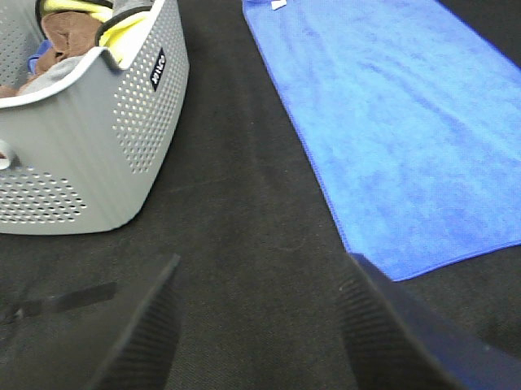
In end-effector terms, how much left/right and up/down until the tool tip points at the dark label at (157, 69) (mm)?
109 mm left, then 25 mm up

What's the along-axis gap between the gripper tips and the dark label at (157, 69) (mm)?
369 mm

